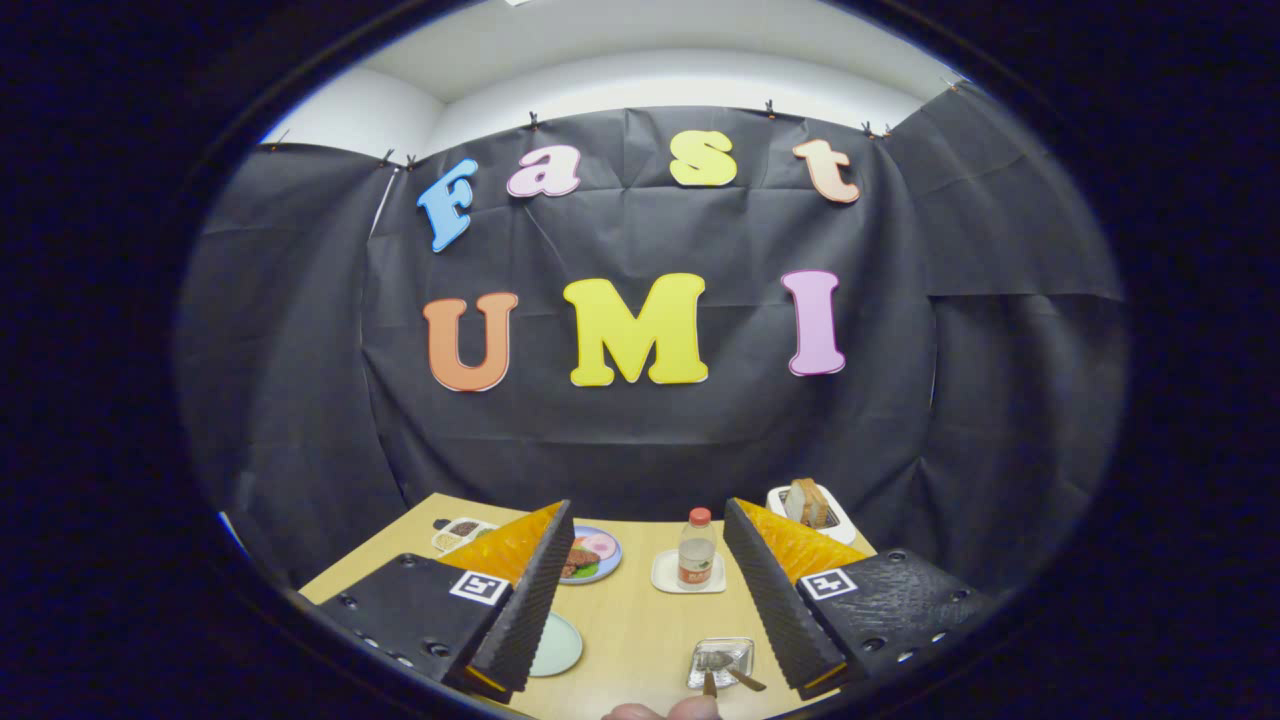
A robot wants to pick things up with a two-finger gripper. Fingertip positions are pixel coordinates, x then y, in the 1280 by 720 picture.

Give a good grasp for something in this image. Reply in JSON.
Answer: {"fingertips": [[676, 527], [720, 529]]}

